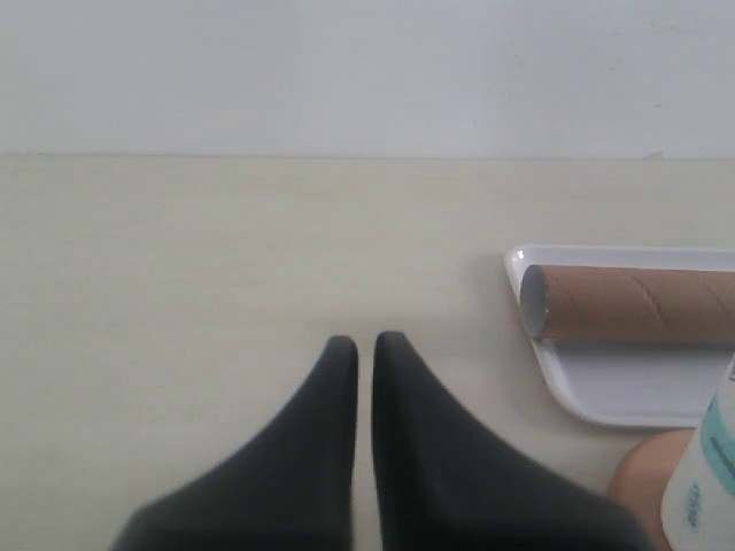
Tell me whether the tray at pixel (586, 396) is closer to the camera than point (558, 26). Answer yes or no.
yes
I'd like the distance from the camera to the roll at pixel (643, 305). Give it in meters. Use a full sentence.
The camera is separated from the roll at pixel (643, 305) by 0.375 meters.
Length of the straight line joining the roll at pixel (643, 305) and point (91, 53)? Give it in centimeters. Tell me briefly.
Straight-line distance, the roll at pixel (643, 305) to point (91, 53): 58.6 centimeters.
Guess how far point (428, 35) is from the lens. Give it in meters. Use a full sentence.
In camera coordinates, point (428, 35) has a depth of 0.606 meters.
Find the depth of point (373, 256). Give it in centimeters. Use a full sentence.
Along the camera's viewing axis, point (373, 256) is 50.0 centimeters out.
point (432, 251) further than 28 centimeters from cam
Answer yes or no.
yes
